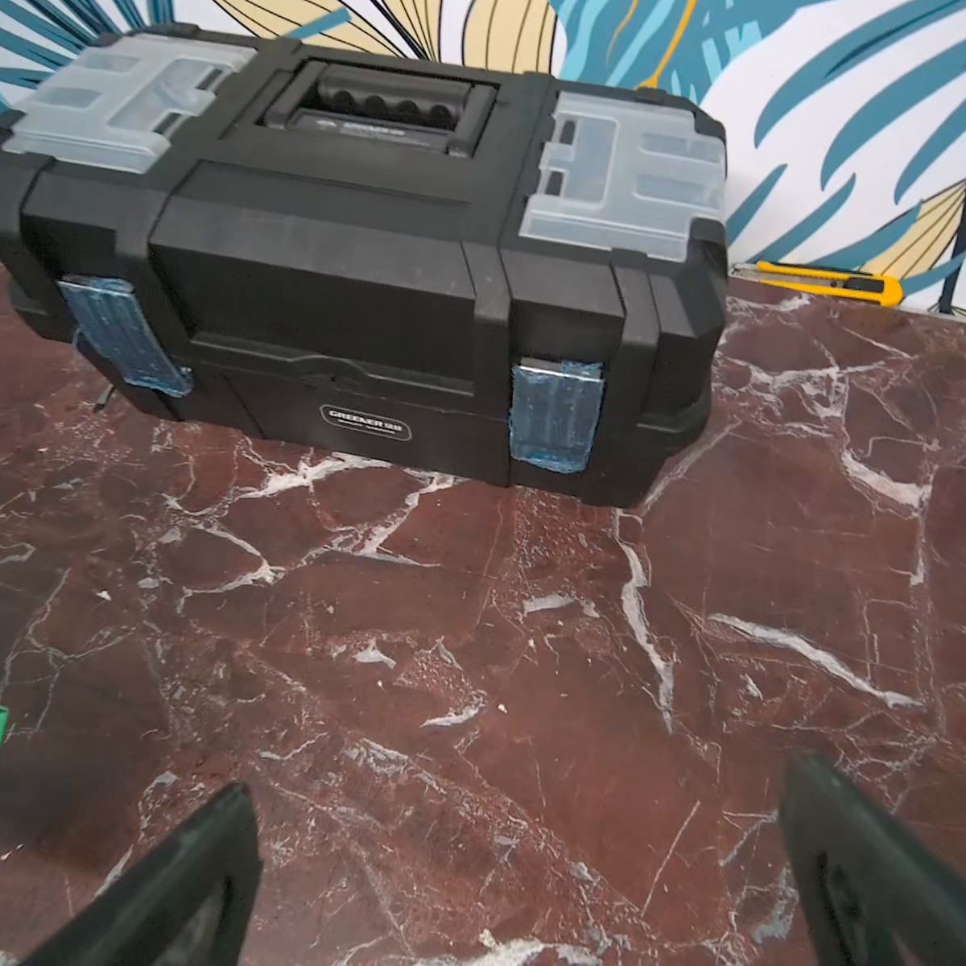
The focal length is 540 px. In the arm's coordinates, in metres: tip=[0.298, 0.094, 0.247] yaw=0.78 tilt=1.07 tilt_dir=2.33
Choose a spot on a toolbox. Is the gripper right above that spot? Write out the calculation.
Toolbox: at (393, 259)
Spot straight below the gripper: (506, 846)
Error right in the image ≈ -0.063 m
Error up in the image ≈ 0.216 m
Image right, in the arm's axes = (cos(yaw), sin(yaw)) = (cos(0.78), sin(0.78)) = (0.711, 0.703)
Image up, in the arm's axes = (-sin(yaw), cos(yaw)) = (-0.703, 0.711)
Move = error right × image right + error up × image up = -0.063 × (0.711, 0.703) + 0.216 × (-0.703, 0.711) = (-0.197, 0.109) m
New position = tip + move = (0.298, 0.094) + (-0.197, 0.109) = (0.101, 0.203) m
Distance to move = √((-0.197)² + 0.109²) = 0.225 m
Lined up (within 0.02 m)? 0.225 ≥ 0.02, so no
